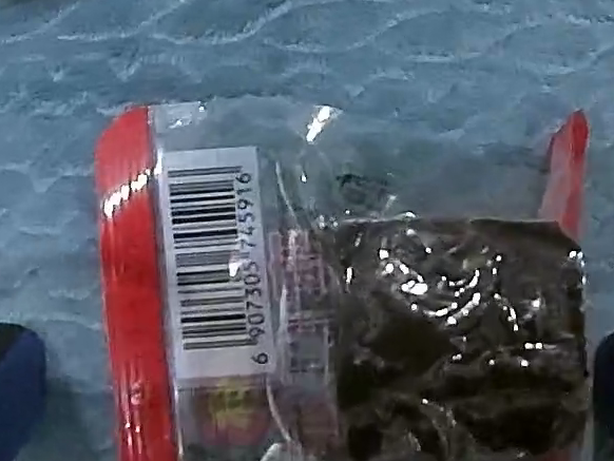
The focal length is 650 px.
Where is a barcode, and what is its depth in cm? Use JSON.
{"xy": [211, 191], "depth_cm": 11.3}
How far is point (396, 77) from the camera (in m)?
0.12
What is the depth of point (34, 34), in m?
0.12
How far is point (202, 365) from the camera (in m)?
0.10
